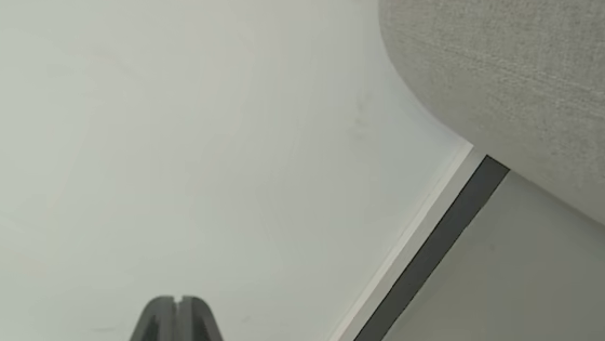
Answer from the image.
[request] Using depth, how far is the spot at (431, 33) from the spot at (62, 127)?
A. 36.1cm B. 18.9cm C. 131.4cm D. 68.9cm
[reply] A
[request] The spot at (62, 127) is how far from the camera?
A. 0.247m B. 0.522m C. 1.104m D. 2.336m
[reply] B
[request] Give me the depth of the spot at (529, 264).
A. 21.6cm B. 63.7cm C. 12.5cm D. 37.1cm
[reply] B
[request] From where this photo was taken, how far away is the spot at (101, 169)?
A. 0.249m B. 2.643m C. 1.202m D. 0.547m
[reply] D
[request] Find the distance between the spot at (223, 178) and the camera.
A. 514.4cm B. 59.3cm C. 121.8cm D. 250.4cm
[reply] B
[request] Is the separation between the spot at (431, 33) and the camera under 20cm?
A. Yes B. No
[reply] B
